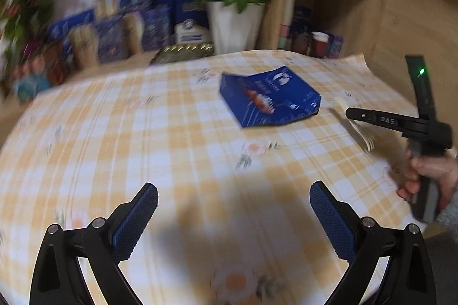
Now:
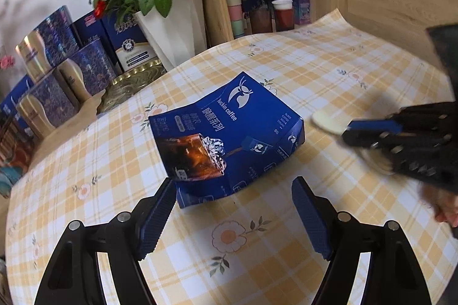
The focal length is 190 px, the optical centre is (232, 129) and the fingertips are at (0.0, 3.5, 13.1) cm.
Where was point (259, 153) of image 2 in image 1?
[293, 109]
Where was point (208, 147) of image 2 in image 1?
[262, 99]
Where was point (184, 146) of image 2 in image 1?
[246, 94]
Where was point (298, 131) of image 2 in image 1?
[318, 101]
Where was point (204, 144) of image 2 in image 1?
[259, 97]
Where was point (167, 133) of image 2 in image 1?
[230, 86]
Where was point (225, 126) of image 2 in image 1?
[271, 91]
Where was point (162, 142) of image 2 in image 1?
[225, 89]
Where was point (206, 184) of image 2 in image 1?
[257, 116]
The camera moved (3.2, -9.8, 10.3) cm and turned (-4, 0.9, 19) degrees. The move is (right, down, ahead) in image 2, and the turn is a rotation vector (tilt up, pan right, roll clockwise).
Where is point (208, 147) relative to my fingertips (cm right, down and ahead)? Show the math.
In image 1: (262, 99)
Lens distortion: small
With the camera's turn undone = (262, 99) rotated by (4, -0.9, -19) degrees = (246, 78)
Parallax in y = 78 − 147 = -69 px
Pixels from centre = 78 − 129 = -51 px
Depth = (focal length × move down − pixels from centre × move ahead) / parallax = (190 × (-9.8) − (-51) × 10.3) / (-69) = (-1862 − (-525.3)) / (-69) = -1336.7 / (-69) = 19.4 cm
Right of the camera = (x − centre x) × depth / focal length = (208 − 232) × 19.4 / 190 = -2.5 cm
Down from the camera = (y − centre y) × depth / focal length = (147 − 129) × 19.4 / 190 = 1.8 cm
From the fingertips = (right, down, depth) − fingertips = (-2.5, 1.8, 19.4) − (0.0, 3.5, 13.1) = (-2.5, -1.7, 6.3) cm
Would the fingertips close on that exact spot? no
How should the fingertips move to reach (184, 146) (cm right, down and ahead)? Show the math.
In image 1: (246, 94)
Lens distortion: small
With the camera's turn undone = (246, 94) rotated by (4, -0.9, -19) degrees = (229, 78)
Parallax in y = 78 − 146 = -68 px
Pixels from centre = 78 − 129 = -51 px
Depth = (focal length × move down − pixels from centre × move ahead) / parallax = (190 × (-9.8) − (-51) × 10.3) / (-68) = (-1862 − (-525.3)) / (-68) = -1336.7 / (-68) = 19.7 cm
Right of the camera ≈ -5.1 cm
Down from the camera ≈ 1.9 cm
From the fingertips = (right, down, depth) − fingertips = (-5.1, 1.9, 19.7) − (0.0, 3.5, 13.1) = (-5.1, -1.6, 6.6) cm
Would the fingertips close on that exact spot? no
